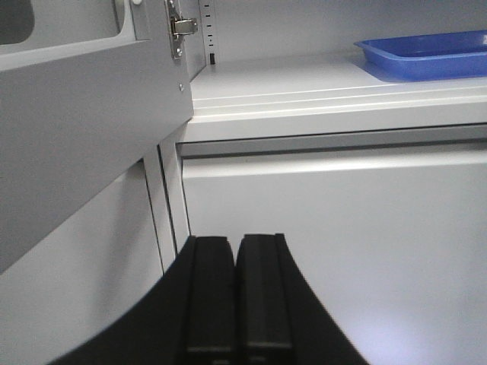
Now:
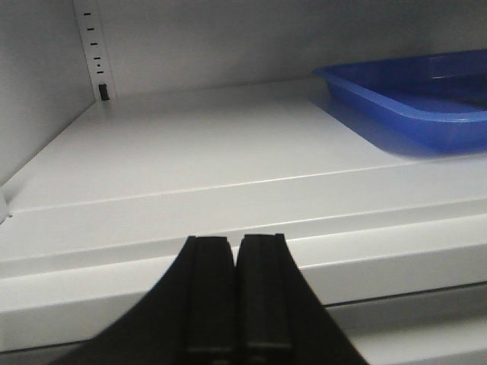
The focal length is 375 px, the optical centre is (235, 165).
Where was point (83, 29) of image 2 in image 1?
[203, 15]
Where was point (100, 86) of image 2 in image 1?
[210, 54]
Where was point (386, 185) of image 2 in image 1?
[374, 91]
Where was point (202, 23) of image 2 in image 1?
[281, 12]
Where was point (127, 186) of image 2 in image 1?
[243, 94]
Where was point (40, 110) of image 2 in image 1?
[188, 62]
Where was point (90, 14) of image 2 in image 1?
[208, 5]
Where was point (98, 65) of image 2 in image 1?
[210, 40]
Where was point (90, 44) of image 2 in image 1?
[207, 26]
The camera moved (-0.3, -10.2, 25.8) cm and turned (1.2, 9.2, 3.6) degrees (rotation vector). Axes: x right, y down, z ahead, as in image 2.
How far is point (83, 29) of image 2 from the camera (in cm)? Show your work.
In image 1: (203, 15)
Lens distortion: small
With the camera's turn undone = (203, 15) rotated by (-1.2, -9.2, -3.6) degrees = (132, 24)
Parallax in x = 132 - 83 = 49 px
Pixels from centre = 132 - 235 = -103 px
Depth = (focal length * move right - pixels from centre * move ahead) / parallax = (375 * (-0.3) - (-103) * 25.8) / 49 = (-112.5 - (-2657.4)) / 49 = 2544.9 / 49 = 51.9 cm
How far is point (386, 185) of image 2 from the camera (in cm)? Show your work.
In image 1: (374, 91)
Lens distortion: small
With the camera's turn undone = (374, 91) rotated by (-1.2, -9.2, -3.6) degrees = (304, 96)
Parallax in y = 96 - 185 = -89 px
Pixels from centre = 96 - 165 = -69 px
Depth = (focal length * move down - pixels from centre * move ahead) / parallax = (375 * (-10.2) - (-69) * 25.8) / (-89) = (-3825 - (-1780.2)) / (-89) = -2044.8 / (-89) = 23.0 cm
